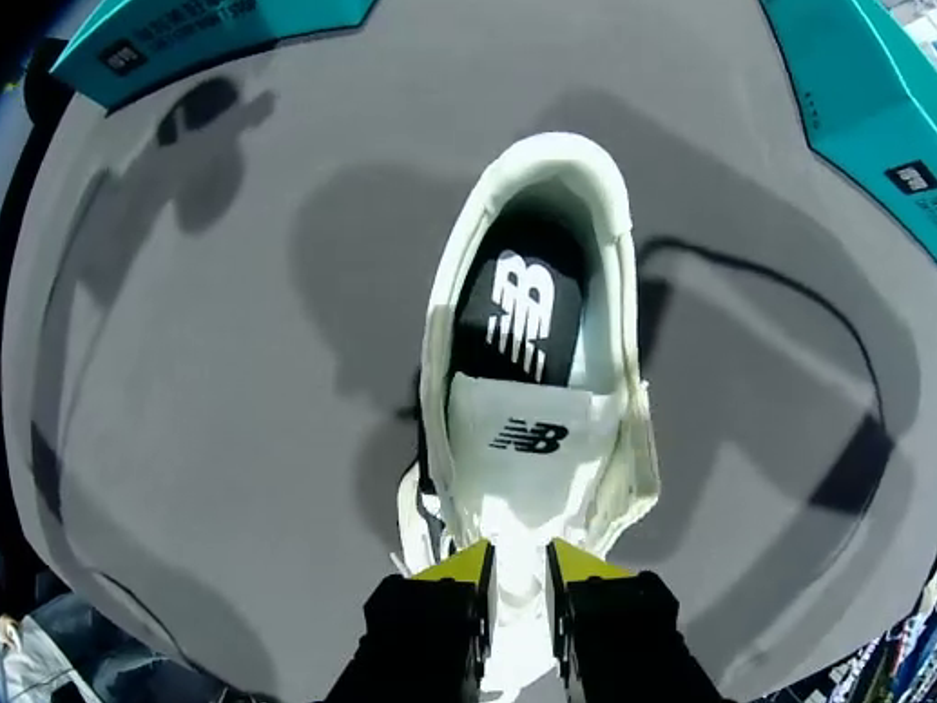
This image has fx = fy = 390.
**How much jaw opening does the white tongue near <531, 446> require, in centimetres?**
Best guess: 5.0 cm.

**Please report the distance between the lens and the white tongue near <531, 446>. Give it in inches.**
The depth is 5.1 in.

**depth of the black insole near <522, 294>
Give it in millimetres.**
I'd estimate 174 mm.

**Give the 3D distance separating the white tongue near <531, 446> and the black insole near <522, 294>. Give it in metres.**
My estimate is 0.080 m.

